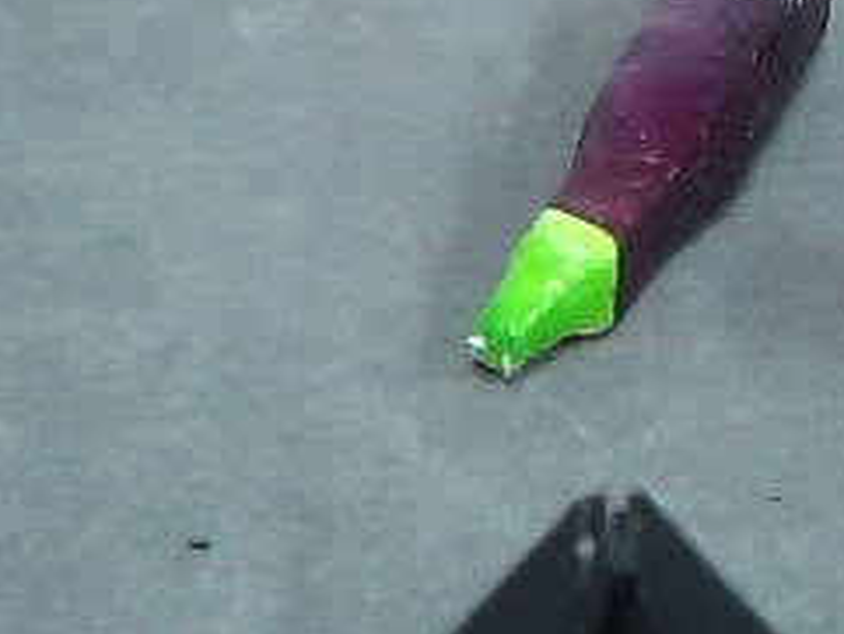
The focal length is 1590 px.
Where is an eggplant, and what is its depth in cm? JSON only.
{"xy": [705, 75], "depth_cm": 34.1}
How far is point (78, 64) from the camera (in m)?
0.411
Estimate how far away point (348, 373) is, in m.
0.313
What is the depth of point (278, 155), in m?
0.376
